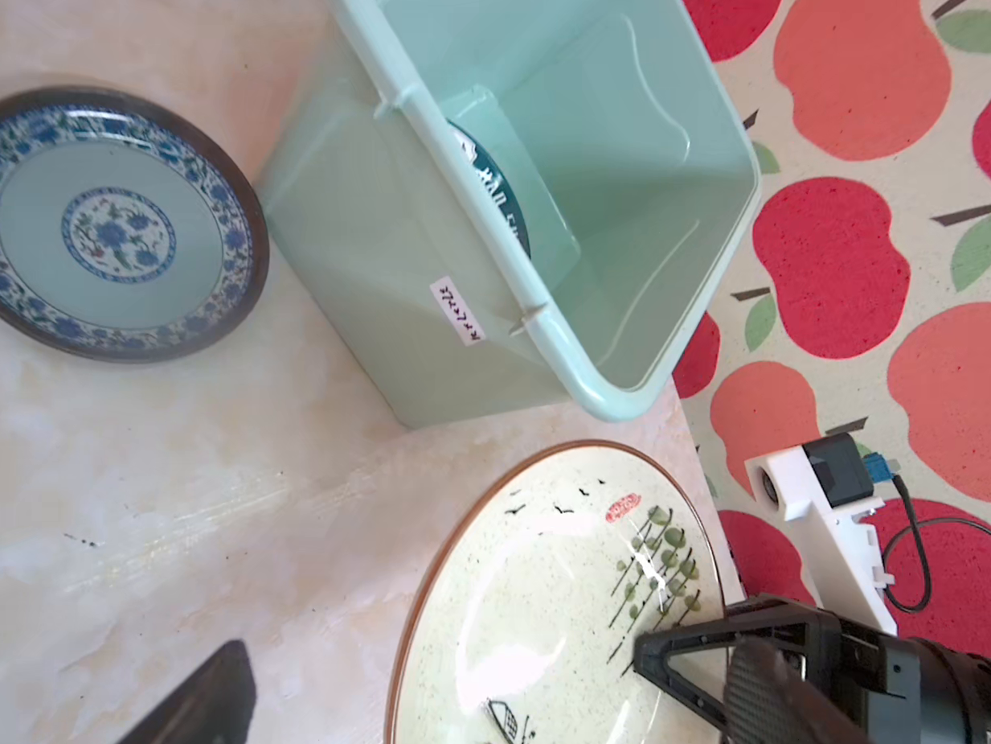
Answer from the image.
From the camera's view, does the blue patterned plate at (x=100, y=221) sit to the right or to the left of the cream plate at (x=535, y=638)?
Left

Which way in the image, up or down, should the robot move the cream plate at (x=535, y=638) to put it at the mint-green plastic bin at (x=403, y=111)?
Up

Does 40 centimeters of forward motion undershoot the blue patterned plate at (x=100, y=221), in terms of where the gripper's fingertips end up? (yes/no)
No

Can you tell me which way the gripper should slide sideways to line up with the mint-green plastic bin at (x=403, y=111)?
Left

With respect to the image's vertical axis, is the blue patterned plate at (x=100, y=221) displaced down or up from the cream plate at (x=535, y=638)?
Up

